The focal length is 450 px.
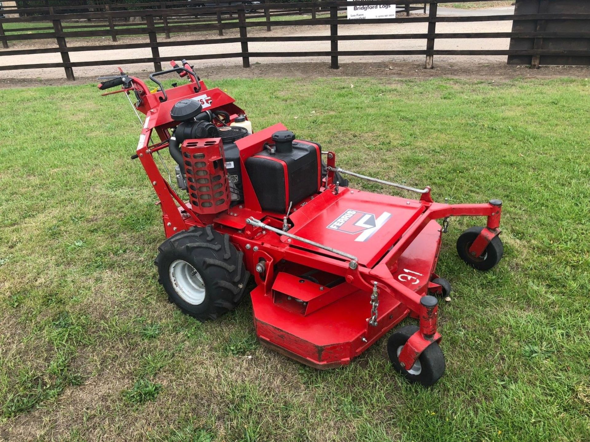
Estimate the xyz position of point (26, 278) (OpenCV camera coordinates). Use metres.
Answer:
(-2.36, 0.51, 3.99)

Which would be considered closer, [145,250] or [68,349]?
[68,349]

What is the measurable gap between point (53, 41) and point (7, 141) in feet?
55.0

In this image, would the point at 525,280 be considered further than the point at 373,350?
Yes

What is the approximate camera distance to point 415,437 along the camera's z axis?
2.45m

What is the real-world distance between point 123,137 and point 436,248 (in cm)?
573

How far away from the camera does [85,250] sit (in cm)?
442

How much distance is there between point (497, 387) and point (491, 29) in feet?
54.4

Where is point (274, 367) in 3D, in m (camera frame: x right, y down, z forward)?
(-0.13, 0.96, 2.97)

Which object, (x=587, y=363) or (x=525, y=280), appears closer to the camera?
(x=587, y=363)

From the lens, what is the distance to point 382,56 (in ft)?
42.1

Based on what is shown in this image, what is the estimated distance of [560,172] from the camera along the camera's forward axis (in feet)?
17.3

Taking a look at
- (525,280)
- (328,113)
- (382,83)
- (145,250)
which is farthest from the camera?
(382,83)

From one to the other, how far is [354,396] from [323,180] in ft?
6.42

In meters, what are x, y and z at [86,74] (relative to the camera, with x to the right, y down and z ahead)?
(-5.84, -4.10, 12.73)

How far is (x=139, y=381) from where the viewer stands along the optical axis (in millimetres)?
2922

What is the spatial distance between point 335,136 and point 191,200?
3.90 metres

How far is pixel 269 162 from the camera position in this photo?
3.32 m

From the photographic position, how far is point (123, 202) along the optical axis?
5336 mm

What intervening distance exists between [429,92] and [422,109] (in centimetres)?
131

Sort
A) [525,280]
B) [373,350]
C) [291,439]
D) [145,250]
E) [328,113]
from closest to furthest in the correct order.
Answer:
[291,439], [373,350], [525,280], [145,250], [328,113]

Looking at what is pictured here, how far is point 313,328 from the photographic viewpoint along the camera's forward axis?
291 centimetres

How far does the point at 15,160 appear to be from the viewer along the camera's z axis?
659cm
